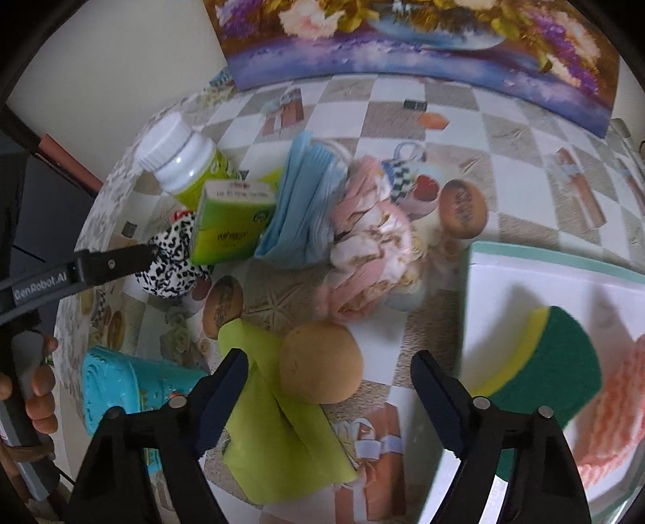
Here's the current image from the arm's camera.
How much farther from the camera is point (238, 344) than point (370, 288)? Answer in metres. -> 0.023
Tell me the distance between the camera and point (340, 238). Answer in metres. -> 0.146
Measured from the camera, is point (322, 173) farther than point (443, 235)? -> No
how about point (246, 435), is it farther than 0.07 meters from the camera -> Yes
Camera distance of point (211, 186)? Answer in metres. -> 0.126
How far apart, point to point, are point (340, 238) and point (322, 173)? Answer in metres. -> 0.041
